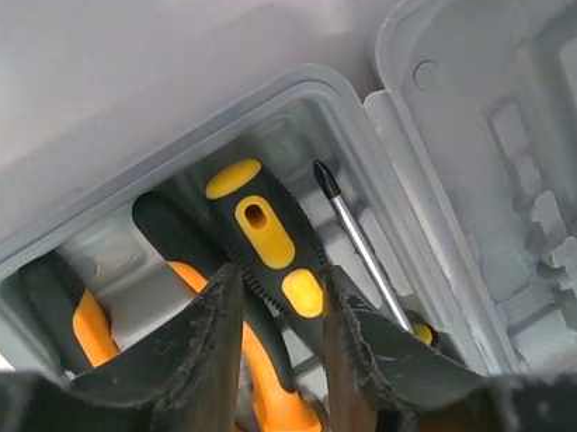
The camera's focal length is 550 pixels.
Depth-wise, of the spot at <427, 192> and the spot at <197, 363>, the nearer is the spot at <197, 363>.
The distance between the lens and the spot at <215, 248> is 160 mm.
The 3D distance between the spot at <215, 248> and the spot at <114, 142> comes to 44 mm.
